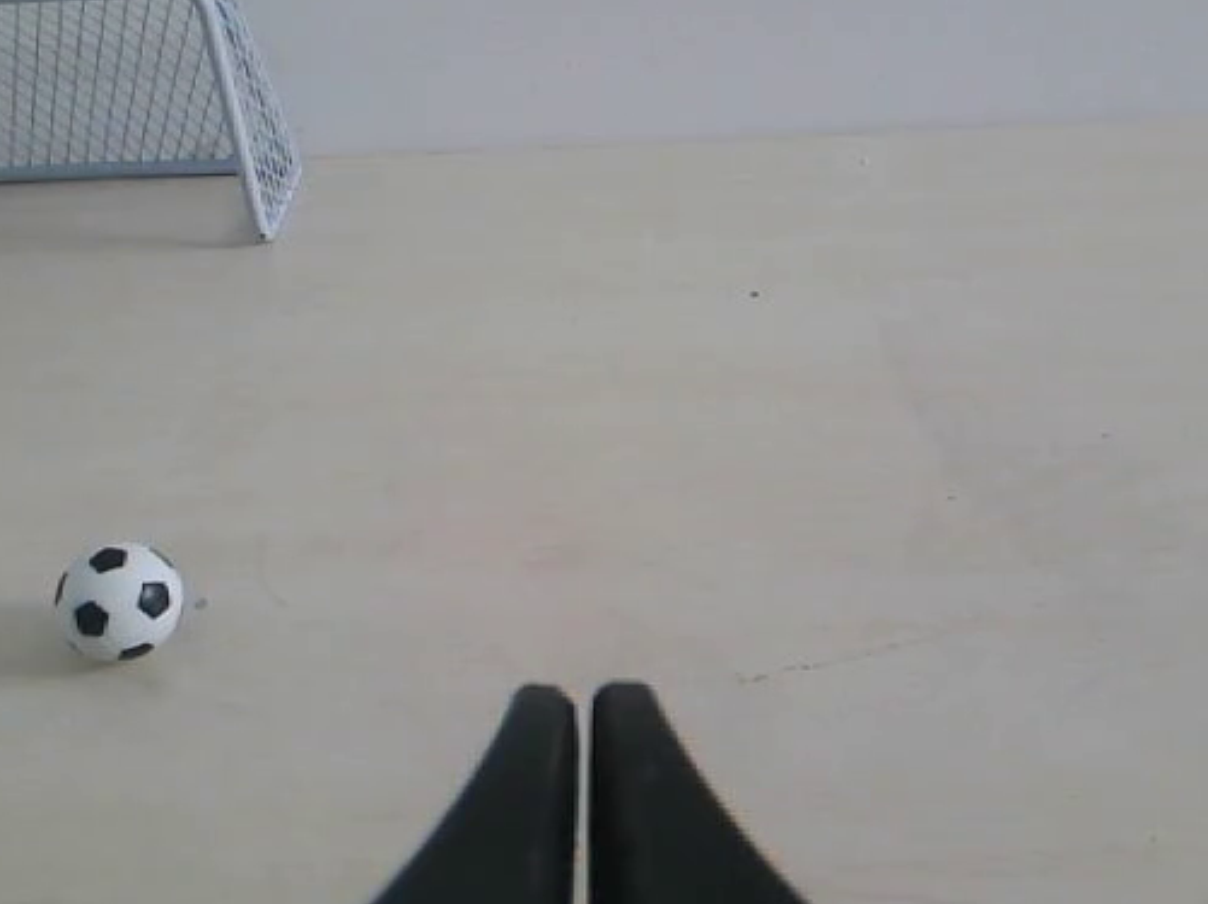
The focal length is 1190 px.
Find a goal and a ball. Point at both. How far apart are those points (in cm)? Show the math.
Goal: pixel (59, 85), depth ≈ 61.8 cm
Ball: pixel (121, 603), depth ≈ 34.3 cm
Offset across the image ≈ 27.1 cm
Depth offset = 61.8 − 34.3 = 27.5 cm
Straight-line distance = √(offset across the image² + depth offset²) = √(27.1² + 27.5²) = 38.6 cm
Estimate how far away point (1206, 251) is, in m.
0.530
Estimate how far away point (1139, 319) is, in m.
0.488
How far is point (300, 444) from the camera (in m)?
0.447
